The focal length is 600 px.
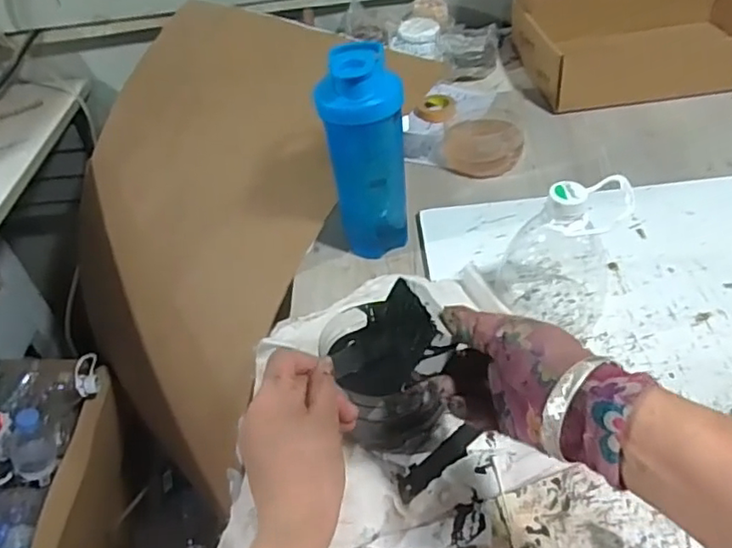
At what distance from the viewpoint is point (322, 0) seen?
115.5cm

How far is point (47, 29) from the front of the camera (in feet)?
3.747

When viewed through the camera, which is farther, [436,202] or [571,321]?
[436,202]

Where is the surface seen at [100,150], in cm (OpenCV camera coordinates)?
(-46.8, -21.8, 106.3)

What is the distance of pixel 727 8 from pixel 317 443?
108.4 centimetres

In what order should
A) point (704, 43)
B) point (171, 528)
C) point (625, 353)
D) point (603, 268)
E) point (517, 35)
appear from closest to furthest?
point (625, 353)
point (603, 268)
point (704, 43)
point (517, 35)
point (171, 528)

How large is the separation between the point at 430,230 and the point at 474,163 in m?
0.148

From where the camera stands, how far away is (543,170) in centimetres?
80.4

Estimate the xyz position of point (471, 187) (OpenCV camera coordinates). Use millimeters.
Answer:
(140, -115, 799)

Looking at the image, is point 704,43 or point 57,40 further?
point 57,40

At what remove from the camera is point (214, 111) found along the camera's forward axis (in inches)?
38.09

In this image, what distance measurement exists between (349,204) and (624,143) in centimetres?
41.0

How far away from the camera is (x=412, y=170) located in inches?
33.11

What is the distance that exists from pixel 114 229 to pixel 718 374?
88.8 centimetres

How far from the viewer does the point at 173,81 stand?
0.997 meters

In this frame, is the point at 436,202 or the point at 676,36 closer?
the point at 436,202

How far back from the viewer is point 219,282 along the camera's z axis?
81.1 centimetres

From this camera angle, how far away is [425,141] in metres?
0.880

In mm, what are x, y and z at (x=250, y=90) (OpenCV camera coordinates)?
(-184, -292, 959)

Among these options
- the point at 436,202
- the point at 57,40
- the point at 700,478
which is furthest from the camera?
the point at 57,40

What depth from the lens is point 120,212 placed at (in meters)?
0.996

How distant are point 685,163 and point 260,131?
61.0cm

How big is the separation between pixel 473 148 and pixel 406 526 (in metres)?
0.519
